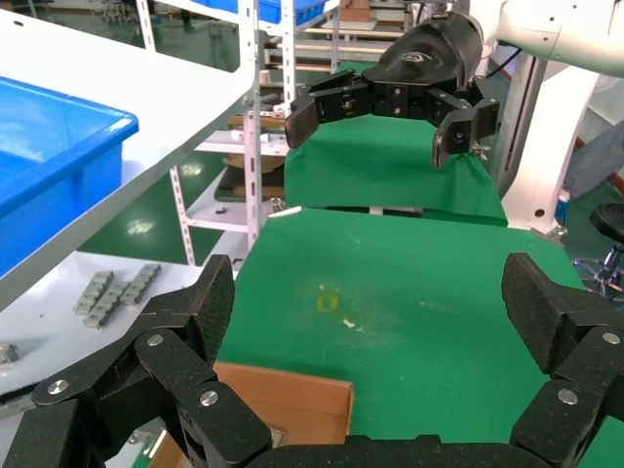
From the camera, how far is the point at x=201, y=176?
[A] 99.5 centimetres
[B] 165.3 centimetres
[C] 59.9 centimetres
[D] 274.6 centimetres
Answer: D
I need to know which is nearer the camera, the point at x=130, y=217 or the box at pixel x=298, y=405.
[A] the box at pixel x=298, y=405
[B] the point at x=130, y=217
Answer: A
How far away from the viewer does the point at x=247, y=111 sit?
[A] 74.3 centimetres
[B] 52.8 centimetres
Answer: A
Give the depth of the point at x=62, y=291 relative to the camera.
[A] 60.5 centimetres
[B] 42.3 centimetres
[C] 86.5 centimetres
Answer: C
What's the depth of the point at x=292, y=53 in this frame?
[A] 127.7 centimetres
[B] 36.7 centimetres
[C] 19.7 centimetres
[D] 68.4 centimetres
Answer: A
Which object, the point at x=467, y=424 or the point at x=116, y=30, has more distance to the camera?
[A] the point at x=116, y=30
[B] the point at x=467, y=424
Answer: A
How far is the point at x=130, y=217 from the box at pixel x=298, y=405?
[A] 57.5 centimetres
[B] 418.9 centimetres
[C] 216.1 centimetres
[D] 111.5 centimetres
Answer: C
